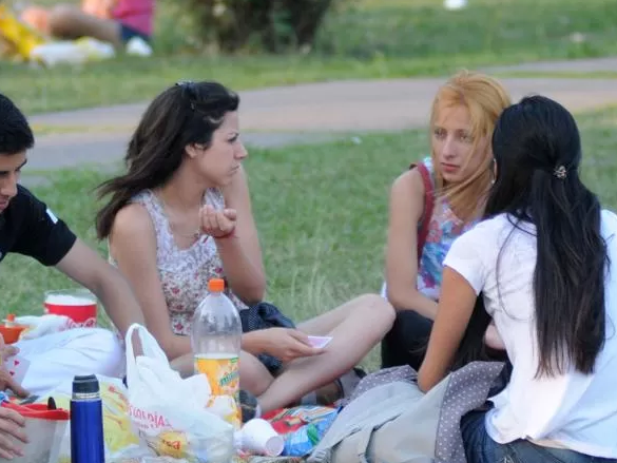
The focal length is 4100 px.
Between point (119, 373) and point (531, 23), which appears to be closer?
point (119, 373)

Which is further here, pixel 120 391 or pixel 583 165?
pixel 583 165

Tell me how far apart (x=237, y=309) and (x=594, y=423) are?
8.23ft

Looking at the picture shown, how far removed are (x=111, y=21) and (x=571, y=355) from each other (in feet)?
58.7

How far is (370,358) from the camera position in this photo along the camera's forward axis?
44.9 ft

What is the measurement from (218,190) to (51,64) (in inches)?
544

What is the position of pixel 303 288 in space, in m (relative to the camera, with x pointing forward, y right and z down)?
(14.99, -0.02, 0.21)

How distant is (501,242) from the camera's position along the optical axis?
10149mm

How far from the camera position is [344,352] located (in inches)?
475

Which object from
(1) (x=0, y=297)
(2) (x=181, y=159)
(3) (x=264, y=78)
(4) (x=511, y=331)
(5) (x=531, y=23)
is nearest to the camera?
(4) (x=511, y=331)

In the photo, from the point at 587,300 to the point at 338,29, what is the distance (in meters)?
20.5

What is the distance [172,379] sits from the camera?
36.0 ft

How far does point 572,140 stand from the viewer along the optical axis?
10.2 meters

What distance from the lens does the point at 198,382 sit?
1104 cm

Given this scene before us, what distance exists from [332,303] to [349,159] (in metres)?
4.72

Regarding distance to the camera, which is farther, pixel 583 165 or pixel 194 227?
pixel 583 165

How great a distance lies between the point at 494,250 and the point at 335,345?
196cm

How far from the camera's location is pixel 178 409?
426 inches

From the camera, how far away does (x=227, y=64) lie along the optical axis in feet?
86.7

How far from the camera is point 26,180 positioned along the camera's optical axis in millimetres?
18203

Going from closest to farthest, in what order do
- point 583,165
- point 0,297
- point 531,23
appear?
point 0,297
point 583,165
point 531,23

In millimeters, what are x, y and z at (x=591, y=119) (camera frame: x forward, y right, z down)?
(21484, 1481, -586)

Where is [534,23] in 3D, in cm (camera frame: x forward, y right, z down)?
(3184, 175, -161)
